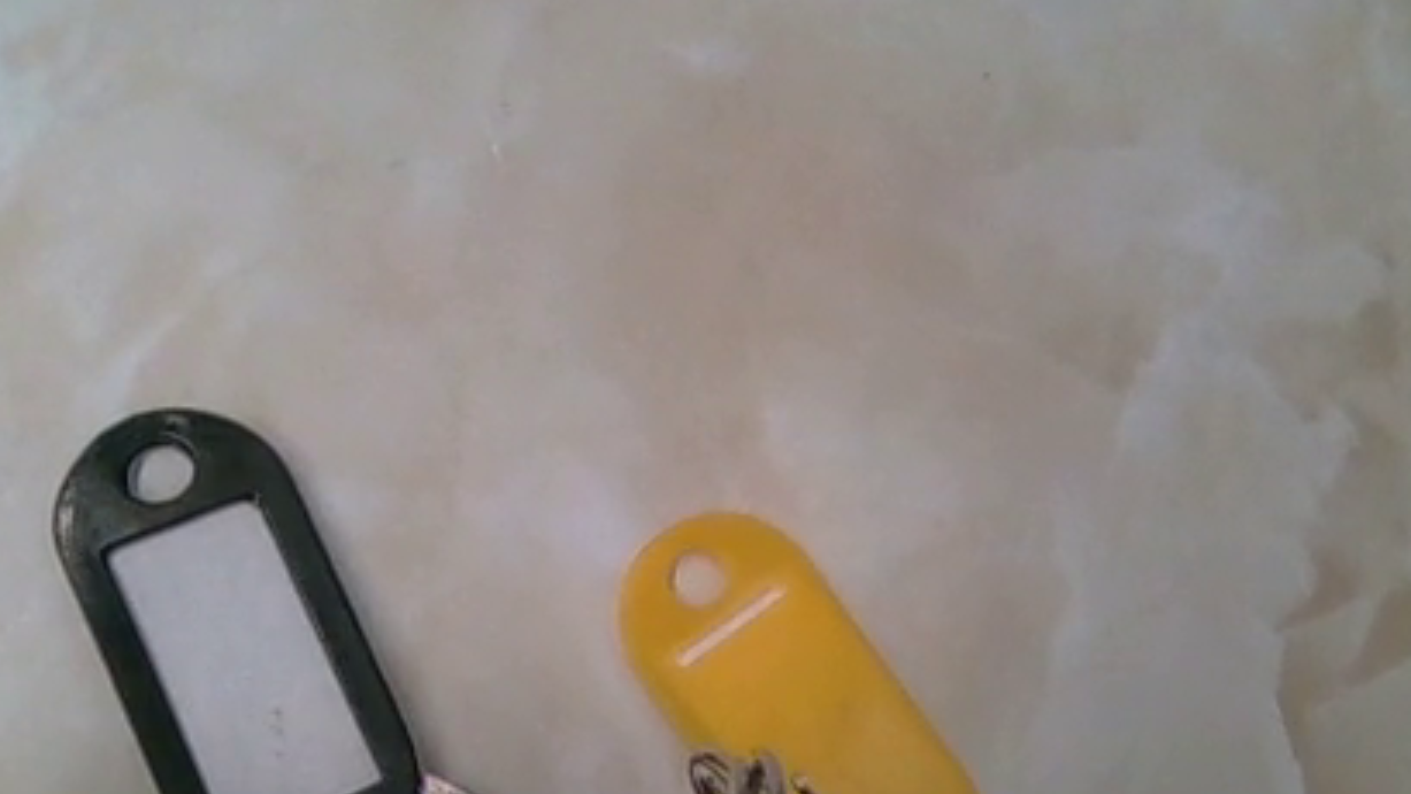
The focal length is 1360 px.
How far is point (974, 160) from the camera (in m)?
0.158
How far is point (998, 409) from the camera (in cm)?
15.3
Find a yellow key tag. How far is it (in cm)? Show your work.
Position in the image: (739, 636)
Opposite edges: (730, 753), (871, 648)
Size in the image = sqrt((871 - 730)^2 + (753 - 648)^2) = 176 px
Physical size ≈ 1.8 cm
Depth = focal length * physical size / size in the image = 1360 * 1.8 / 176 = 13.9 cm
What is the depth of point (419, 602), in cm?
13.4
